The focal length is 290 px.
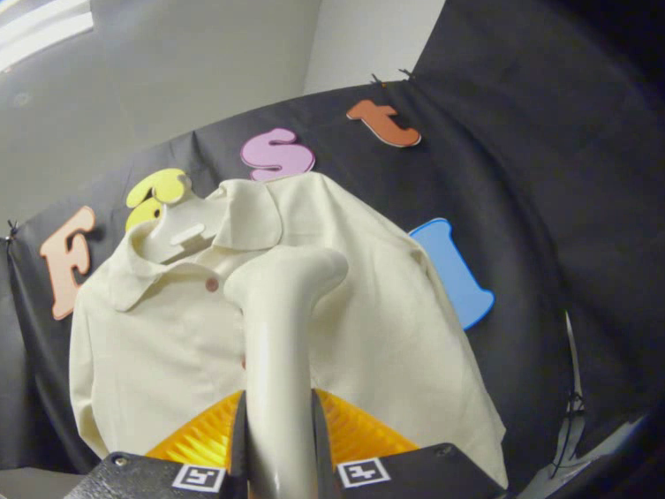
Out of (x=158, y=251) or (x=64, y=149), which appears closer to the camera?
(x=158, y=251)

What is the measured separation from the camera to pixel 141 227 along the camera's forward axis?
0.317 m

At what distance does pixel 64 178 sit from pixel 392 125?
7.078ft

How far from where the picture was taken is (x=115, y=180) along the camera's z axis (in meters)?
0.717

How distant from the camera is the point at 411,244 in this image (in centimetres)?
31.2

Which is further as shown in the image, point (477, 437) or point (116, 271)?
point (116, 271)

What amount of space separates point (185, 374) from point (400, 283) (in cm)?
23.6

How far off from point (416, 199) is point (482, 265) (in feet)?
0.870

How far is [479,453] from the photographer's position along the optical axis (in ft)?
0.600

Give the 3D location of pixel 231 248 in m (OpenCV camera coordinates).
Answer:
(-0.104, -0.002, 0.287)

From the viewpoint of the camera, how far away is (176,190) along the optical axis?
2.274 ft

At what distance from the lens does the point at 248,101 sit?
207.1 centimetres

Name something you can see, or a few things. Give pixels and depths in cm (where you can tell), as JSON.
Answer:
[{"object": "strip light", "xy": [14, 48]}, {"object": "white garment steamer", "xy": [279, 357], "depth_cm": 12.0}, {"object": "cream short-sleeved shirt", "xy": [390, 338], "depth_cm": 25.8}, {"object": "pale hanger", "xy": [183, 234]}]

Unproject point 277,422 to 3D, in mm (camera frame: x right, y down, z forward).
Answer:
(-19, 80, 96)

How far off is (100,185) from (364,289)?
36.97 inches

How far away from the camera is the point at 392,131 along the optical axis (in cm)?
87.6

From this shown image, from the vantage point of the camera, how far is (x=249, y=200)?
33.1 cm

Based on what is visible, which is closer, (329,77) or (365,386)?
(365,386)
